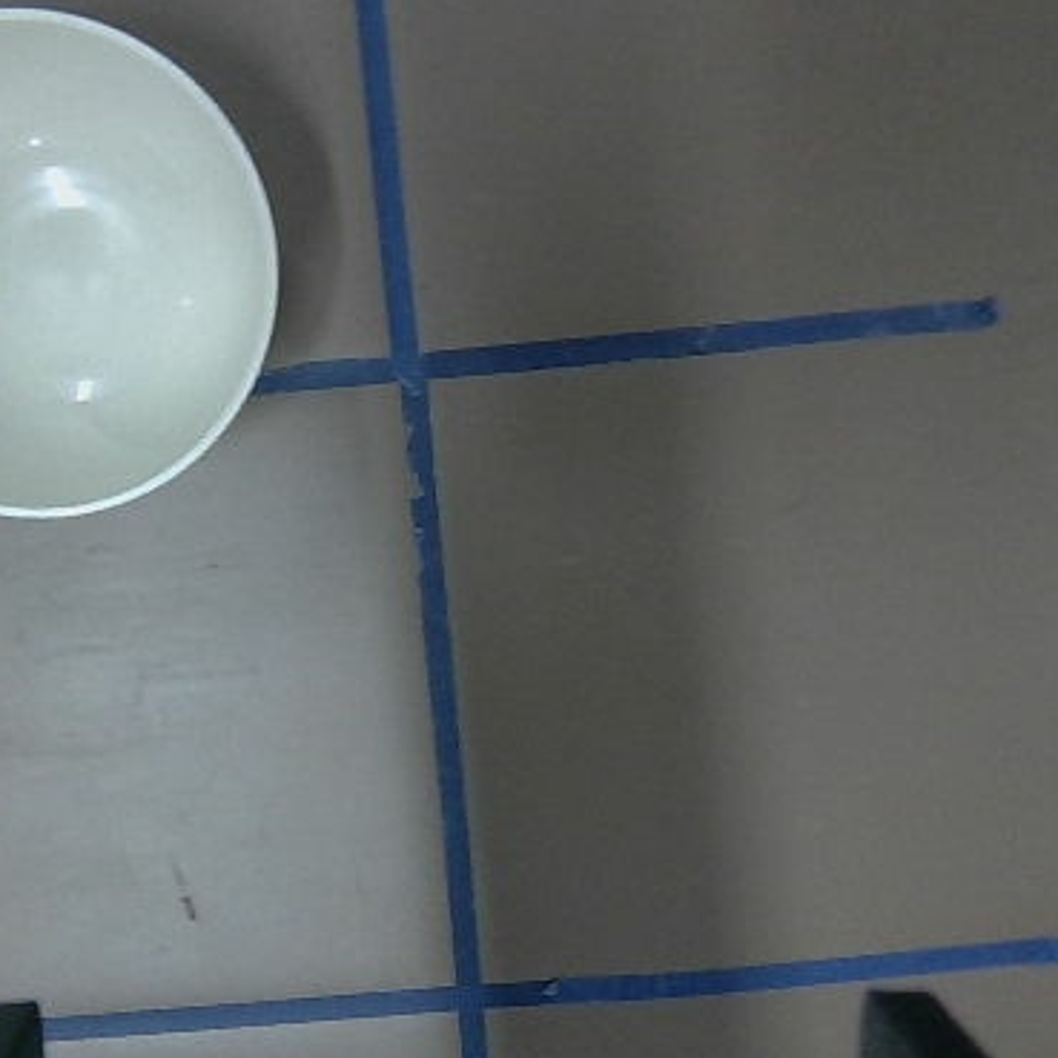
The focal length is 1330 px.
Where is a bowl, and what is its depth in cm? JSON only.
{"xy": [30, 227], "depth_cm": 43.5}
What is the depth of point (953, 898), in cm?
47.0
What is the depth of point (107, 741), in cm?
47.0
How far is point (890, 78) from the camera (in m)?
0.414
